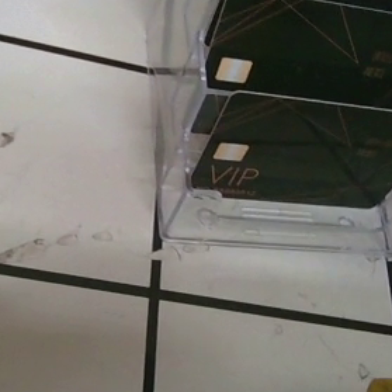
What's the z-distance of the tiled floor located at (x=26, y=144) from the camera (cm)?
Looks like 21 centimeters.
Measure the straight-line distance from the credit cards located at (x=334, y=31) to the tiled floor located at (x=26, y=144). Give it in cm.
Close to 12 centimeters.
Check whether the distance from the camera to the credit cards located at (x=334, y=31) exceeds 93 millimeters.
Yes
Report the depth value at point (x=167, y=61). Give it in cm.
Its depth is about 25 centimeters.
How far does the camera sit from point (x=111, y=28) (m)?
I'd say 0.25 meters.
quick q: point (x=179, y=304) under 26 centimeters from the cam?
Yes
